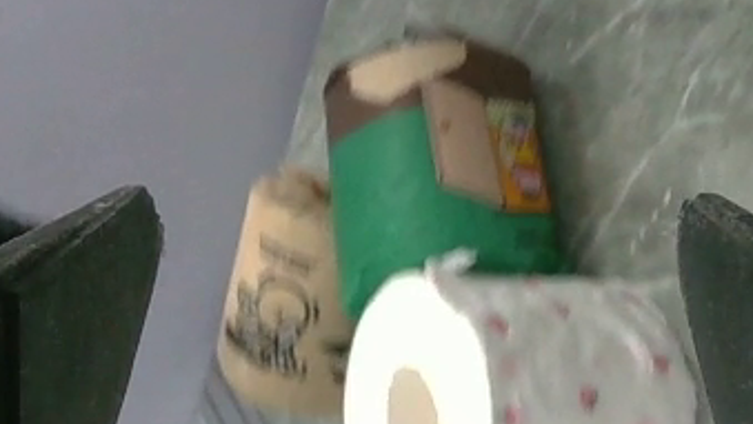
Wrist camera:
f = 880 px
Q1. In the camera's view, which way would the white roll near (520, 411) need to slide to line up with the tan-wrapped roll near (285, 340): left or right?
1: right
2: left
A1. 2

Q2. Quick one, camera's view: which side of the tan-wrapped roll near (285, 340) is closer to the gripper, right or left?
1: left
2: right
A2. 2

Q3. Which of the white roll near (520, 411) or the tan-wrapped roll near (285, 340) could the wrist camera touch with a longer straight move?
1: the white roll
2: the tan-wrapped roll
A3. 2

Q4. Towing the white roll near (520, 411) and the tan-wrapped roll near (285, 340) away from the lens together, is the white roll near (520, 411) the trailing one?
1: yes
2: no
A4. 1

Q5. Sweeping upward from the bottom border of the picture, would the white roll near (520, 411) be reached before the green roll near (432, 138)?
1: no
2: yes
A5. 2

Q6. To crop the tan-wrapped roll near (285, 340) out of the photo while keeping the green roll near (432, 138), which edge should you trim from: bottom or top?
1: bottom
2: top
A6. 1

